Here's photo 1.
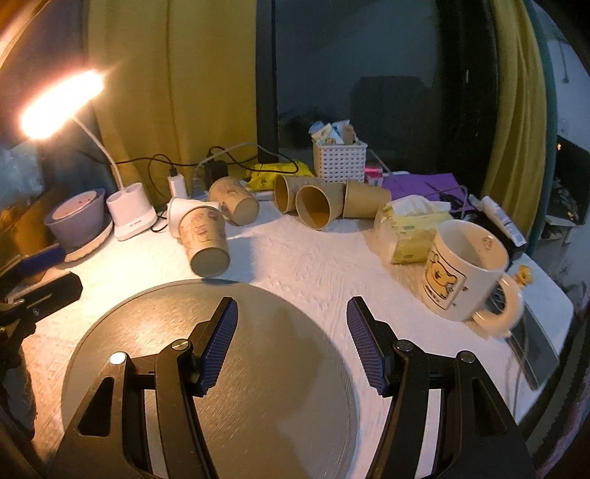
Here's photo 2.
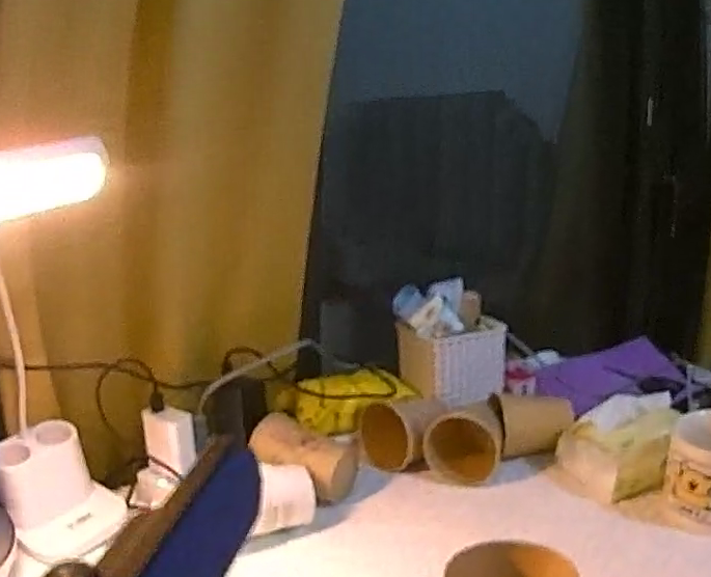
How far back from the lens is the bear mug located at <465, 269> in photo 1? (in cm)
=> approximately 17.1 centimeters
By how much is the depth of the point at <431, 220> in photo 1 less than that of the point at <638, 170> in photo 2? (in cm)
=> 89.6 centimeters
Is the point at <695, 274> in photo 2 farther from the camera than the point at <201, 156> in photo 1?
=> yes
